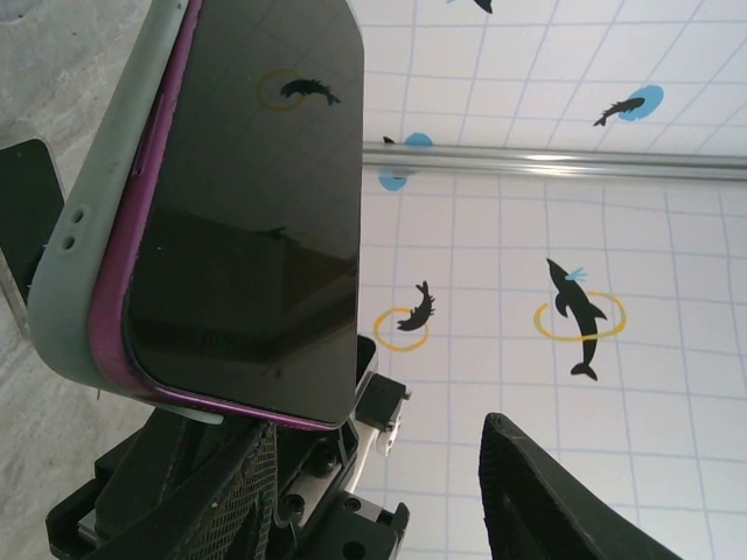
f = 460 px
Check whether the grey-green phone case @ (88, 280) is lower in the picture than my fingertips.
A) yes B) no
B) no
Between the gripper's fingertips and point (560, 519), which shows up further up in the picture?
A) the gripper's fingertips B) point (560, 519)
A) the gripper's fingertips
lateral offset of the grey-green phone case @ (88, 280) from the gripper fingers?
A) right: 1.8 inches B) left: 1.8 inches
B) left: 1.8 inches
